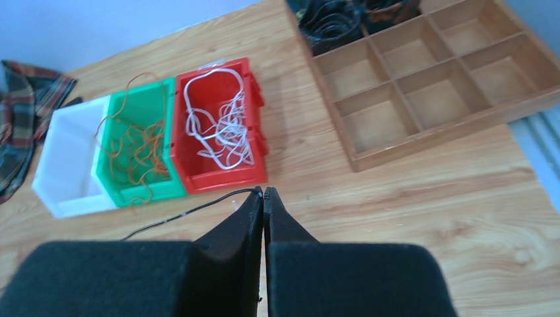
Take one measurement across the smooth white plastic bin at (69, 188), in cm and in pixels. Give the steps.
Real size ≈ 18.6 cm
Edge pixels: (68, 107), (75, 215)
Size in the image = √((75 − 68)² + (215 − 107)²) = 108 px
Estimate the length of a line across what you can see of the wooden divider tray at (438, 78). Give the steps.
Real size ≈ 26.6 cm
Edge pixels: (326, 105), (535, 36)
Size in the image = √((535 − 326)² + (105 − 36)²) = 220 px
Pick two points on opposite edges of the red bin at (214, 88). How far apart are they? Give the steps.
Real size ≈ 18.3 cm
Edge pixels: (207, 68), (226, 188)
Size in the image = √((226 − 207)² + (188 − 68)²) = 121 px
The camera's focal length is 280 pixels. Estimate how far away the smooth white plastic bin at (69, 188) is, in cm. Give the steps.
Depth = focal length × real size ÷ size in the image = 280 × 18.6 ÷ 108 = 48.2 cm
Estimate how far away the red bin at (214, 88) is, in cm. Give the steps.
Depth = focal length × real size ÷ size in the image = 280 × 18.3 ÷ 121 = 42.3 cm
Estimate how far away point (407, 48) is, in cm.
43.5
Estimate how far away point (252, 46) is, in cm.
53.1
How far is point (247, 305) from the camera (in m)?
0.069
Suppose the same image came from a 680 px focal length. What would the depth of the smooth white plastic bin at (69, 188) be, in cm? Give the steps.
Depth = focal length × real size ÷ size in the image = 680 × 18.6 ÷ 108 = 117.1 cm
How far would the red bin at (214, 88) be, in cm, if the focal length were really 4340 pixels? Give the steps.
Depth = focal length × real size ÷ size in the image = 4340 × 18.3 ÷ 121 = 656.4 cm
